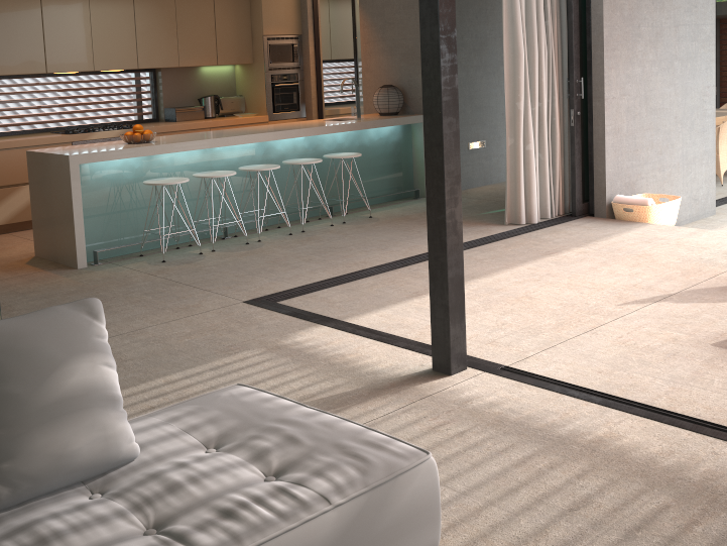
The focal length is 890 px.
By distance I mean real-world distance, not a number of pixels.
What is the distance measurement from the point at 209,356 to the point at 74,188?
270 cm

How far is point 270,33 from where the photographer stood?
1041 centimetres

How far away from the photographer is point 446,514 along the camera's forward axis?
3.16 m

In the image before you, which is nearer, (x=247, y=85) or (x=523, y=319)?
(x=523, y=319)

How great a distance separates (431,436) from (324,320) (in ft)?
5.72

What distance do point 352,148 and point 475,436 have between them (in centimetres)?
568

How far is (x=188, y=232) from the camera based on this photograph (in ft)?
25.3

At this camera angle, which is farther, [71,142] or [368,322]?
[71,142]

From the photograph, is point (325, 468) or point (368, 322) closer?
point (325, 468)

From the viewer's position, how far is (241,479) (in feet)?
8.45

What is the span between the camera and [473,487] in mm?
3328

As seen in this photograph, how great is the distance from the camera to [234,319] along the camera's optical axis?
5.50 meters

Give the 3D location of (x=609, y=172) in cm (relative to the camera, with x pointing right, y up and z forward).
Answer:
(225, 92, 815)

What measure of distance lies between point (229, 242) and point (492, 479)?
478 centimetres

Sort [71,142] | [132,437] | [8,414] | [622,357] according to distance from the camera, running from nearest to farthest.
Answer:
1. [8,414]
2. [132,437]
3. [622,357]
4. [71,142]

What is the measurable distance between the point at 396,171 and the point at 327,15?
115 inches

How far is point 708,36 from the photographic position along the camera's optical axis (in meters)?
9.17

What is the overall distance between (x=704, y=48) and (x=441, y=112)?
6.16m

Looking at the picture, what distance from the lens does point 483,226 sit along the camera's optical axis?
7.98 meters

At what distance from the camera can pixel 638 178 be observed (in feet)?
28.0

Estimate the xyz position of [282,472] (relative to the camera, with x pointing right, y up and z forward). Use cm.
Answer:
(-23, -56, 263)

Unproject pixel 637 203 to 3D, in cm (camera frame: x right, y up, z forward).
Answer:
(244, 62, 797)

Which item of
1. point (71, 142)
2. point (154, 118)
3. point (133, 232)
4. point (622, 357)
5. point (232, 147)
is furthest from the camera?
point (154, 118)
